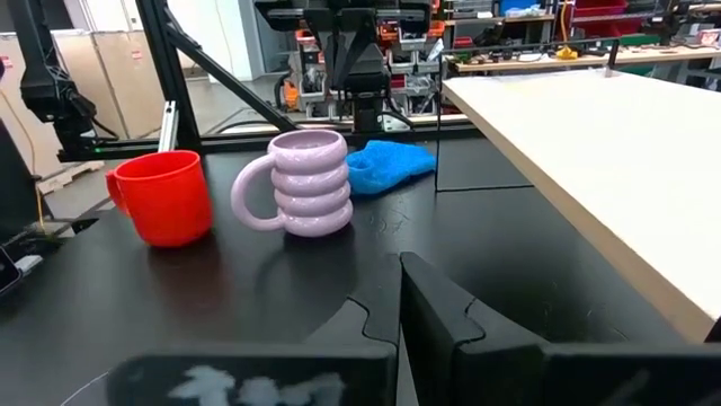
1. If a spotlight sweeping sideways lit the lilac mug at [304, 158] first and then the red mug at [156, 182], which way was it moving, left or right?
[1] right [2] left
[2] left
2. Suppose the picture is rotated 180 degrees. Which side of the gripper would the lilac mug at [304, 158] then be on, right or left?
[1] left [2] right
[2] right
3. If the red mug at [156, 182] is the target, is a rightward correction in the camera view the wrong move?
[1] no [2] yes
[2] yes
